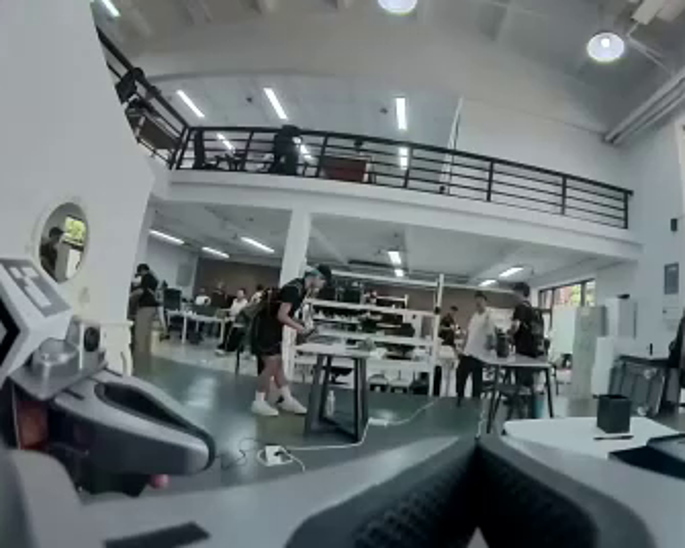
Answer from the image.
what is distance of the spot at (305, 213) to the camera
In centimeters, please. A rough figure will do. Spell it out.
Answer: four hundred seventy centimetres
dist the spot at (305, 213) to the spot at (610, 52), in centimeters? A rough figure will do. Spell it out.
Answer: four hundred ninety-nine centimetres
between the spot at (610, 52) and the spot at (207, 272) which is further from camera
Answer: the spot at (207, 272)
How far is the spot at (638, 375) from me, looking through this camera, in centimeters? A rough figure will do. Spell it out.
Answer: two hundred seventy-two centimetres
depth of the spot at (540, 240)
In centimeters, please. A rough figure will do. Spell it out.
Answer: three hundred eighty-five centimetres
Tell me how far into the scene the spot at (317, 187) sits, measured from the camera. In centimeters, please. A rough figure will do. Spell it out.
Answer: four hundred fifty-seven centimetres
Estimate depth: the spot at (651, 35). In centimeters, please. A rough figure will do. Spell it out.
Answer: two hundred forty-five centimetres
